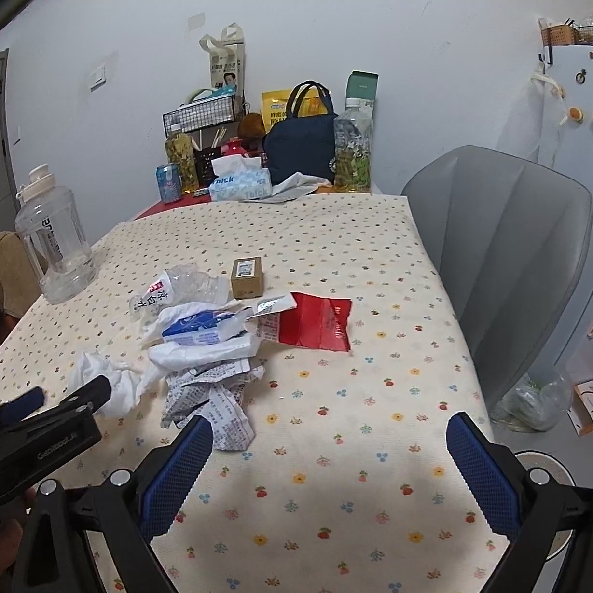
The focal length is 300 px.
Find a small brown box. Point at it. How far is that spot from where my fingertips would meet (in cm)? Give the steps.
Where the fingertips would meet: at (330, 412), depth: about 12.9 cm
Small brown box: at (246, 270), depth: about 30.3 cm
Ahead = object depth - fingertip depth = 30.3 - 12.9 = 17.4 cm
Right of the fingertips: about -8.8 cm
Down from the fingertips: about -10.0 cm
Total distance = sqrt(ahead^2 + right^2 + down^2) = sqrt(17.4^2 + (-8.8)^2 + (-10.0)^2) = 21.9 cm
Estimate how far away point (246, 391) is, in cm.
22.0
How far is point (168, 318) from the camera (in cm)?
24.1
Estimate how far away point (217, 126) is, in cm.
73.3
